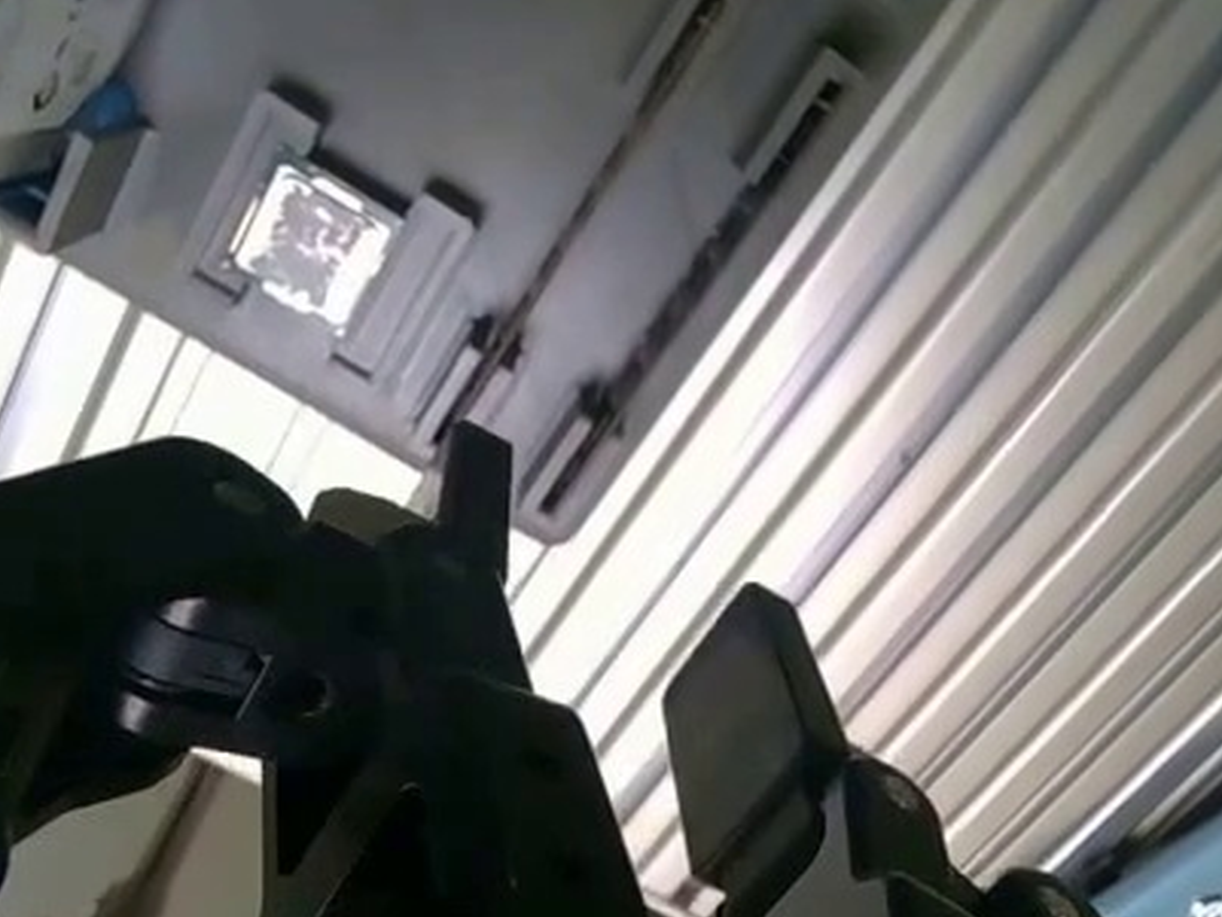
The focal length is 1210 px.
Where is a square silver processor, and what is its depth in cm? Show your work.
Pixel: (315, 242)
Edges: (254, 208), (372, 278)
Apparent size = √((372 - 254)² + (278 - 208)²) = 137 px
Real size ≈ 3.5 cm
Depth = focal length · real size / apparent size = 1210 · 3.5 / 137 = 30.9 cm
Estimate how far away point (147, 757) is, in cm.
9.7
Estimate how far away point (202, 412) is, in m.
0.364
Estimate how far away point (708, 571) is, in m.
0.382
